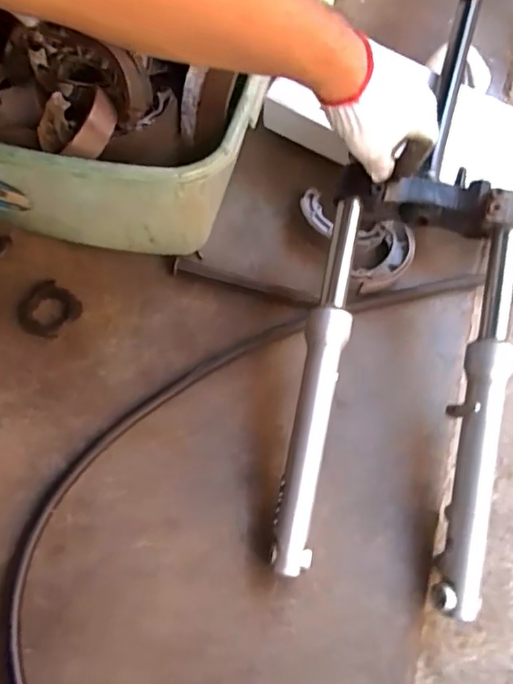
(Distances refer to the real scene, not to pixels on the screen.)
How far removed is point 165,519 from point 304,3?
0.422 meters

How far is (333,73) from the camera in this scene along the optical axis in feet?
1.242

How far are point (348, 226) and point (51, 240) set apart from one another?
1.116 feet

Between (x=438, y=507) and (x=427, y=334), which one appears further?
(x=427, y=334)

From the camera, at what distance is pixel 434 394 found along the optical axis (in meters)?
0.571

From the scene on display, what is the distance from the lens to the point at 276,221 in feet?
2.161

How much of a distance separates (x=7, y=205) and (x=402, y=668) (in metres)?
0.585

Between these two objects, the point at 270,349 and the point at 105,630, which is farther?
the point at 270,349

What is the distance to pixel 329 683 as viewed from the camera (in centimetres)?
43.7

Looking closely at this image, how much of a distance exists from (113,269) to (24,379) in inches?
6.32

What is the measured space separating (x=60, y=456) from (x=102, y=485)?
0.174ft

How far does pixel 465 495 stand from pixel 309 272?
291 millimetres

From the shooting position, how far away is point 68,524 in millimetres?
473

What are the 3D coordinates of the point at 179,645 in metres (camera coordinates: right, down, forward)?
(-0.068, 0.268, 0.442)

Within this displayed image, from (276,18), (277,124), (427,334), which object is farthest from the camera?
(277,124)

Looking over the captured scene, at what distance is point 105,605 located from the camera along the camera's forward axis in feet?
1.480

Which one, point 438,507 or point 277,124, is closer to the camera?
point 438,507

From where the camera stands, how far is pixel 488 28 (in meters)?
0.868

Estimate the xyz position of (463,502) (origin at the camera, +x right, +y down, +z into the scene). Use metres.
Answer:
(0.182, 0.145, 0.472)

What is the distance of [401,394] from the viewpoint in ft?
1.855

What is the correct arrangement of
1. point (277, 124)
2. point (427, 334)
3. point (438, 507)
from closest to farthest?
point (438, 507), point (427, 334), point (277, 124)

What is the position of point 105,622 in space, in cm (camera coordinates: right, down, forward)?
(-13.5, 25.1, 44.5)

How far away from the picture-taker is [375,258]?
63.1 centimetres
